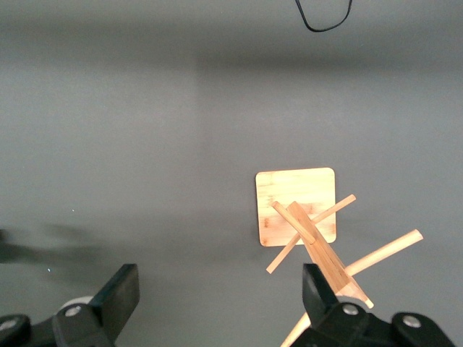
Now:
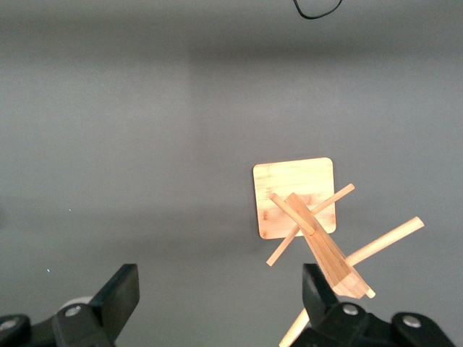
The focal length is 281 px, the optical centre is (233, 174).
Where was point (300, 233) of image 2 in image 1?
[301, 241]
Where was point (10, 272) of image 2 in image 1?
[11, 270]
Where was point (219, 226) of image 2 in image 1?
[220, 232]
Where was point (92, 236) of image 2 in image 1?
[94, 237]
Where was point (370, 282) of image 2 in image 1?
[368, 293]
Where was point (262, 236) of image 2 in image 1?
[262, 243]
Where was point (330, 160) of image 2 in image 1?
[332, 170]
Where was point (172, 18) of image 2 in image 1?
[182, 26]
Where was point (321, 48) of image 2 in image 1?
[326, 60]
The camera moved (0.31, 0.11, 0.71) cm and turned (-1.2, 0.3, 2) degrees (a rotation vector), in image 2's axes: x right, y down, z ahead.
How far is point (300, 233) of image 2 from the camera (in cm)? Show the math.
Match in image 1: (301, 241)
Lens distortion: small
With the camera's turn undone = (301, 241) rotated by (1.2, -0.3, -2) degrees = (301, 232)
Parallax in x = 301 − 300 = 1 px, too small to triangulate
Estimated depth ≈ 59.5 cm
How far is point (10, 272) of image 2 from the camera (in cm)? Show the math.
Match in image 1: (11, 270)
Lens distortion: small
With the camera's turn undone = (11, 270) rotated by (1.2, -0.3, -2) degrees = (14, 272)
Parallax in x = 14 − 10 = 4 px, too small to triangulate
Estimated depth ≈ 64.0 cm
